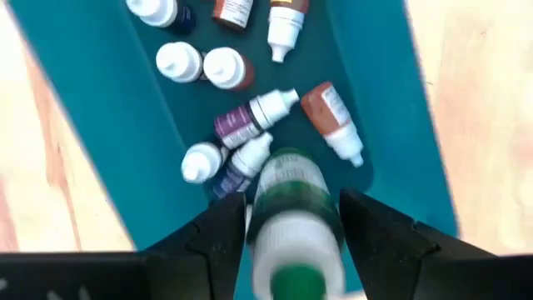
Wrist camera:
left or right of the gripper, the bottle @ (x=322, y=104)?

Right, judging by the image.

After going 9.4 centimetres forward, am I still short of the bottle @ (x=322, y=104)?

no

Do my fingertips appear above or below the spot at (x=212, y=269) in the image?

The fingertips appear above the spot at (x=212, y=269) in the image.

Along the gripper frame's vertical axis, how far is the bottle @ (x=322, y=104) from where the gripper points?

Go 2.9 centimetres up.

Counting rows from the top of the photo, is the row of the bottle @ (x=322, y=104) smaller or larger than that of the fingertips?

The row number is smaller for the bottle @ (x=322, y=104).

